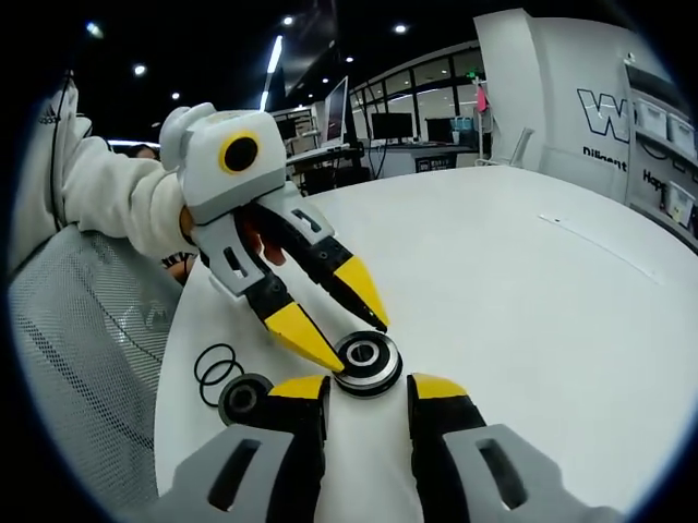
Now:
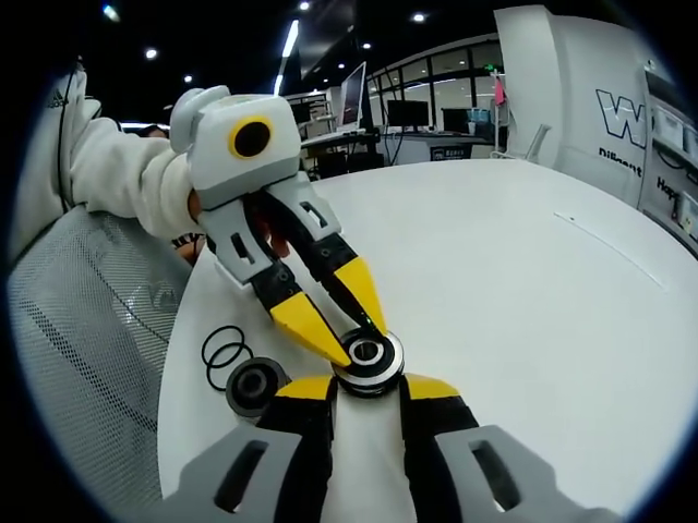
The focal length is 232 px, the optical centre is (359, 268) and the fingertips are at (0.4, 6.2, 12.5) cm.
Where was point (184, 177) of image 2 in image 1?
[175, 194]
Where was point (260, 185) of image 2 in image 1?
[250, 198]
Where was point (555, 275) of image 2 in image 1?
[544, 276]
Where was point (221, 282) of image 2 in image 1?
[213, 300]
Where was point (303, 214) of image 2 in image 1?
[296, 221]
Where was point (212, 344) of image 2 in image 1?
[204, 362]
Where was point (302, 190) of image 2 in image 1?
[293, 198]
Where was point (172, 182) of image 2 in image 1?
[163, 200]
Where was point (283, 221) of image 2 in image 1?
[276, 230]
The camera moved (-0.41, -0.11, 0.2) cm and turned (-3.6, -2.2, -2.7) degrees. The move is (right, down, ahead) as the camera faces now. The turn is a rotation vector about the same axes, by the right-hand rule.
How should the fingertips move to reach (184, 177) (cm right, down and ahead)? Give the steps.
Same point in image 1: (175, 194)
Lens distortion: too large to triangulate
Estimated depth ≈ 14.9 cm
Right of the camera ≈ -15.3 cm
Down from the camera ≈ -8.0 cm
From the fingertips = (right, down, depth) - fingertips = (-15.3, -8.0, 14.9) - (0.4, 6.2, 12.5) = (-15.7, -14.2, 2.4) cm
Between the fingers? no
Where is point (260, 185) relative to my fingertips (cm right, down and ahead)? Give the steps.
Same point in image 1: (250, 198)
Lens distortion: too large to triangulate
Estimated depth ≈ 13.8 cm
Right of the camera ≈ -6.6 cm
Down from the camera ≈ -5.5 cm
From the fingertips = (right, down, depth) - fingertips = (-6.6, -5.5, 13.8) - (0.4, 6.2, 12.5) = (-7.0, -11.7, 1.3) cm
Between the fingers? no
